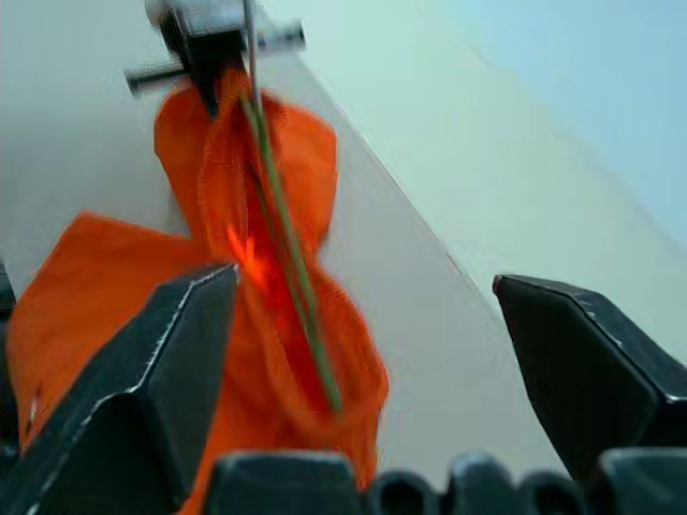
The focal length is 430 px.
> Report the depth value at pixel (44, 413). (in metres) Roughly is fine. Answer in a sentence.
I'd say 0.25 m.
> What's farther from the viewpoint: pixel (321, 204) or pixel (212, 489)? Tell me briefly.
Pixel (321, 204), by depth.
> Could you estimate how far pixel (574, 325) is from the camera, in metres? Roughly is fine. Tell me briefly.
Estimated at 0.07 m.
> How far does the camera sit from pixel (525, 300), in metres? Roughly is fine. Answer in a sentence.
Its depth is about 0.09 m.
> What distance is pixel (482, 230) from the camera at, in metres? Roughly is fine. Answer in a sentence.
It's about 0.42 m away.
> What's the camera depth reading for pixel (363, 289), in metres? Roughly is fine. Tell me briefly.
Roughly 0.37 m.
